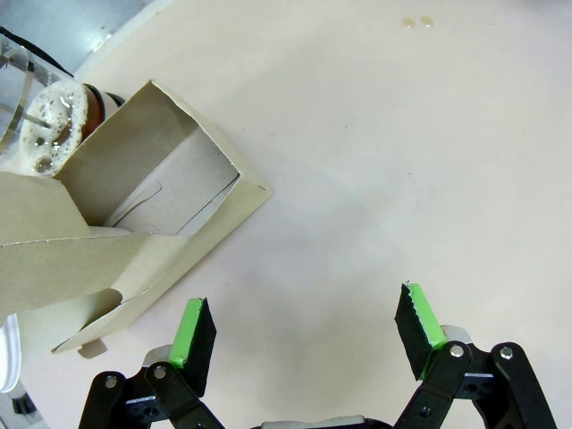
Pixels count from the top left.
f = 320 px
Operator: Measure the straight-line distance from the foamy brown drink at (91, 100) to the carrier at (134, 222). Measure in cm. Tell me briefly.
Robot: Estimated: 11 cm.
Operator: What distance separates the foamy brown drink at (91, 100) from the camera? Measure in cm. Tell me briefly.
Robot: 19 cm or so.
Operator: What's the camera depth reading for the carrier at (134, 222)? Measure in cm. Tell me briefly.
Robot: It's about 26 cm away.
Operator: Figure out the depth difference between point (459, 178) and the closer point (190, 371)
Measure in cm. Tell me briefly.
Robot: It's 13 cm farther away.
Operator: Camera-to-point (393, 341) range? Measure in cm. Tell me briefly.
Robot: Its depth is about 22 cm.
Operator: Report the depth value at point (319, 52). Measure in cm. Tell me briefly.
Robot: It's about 25 cm away.
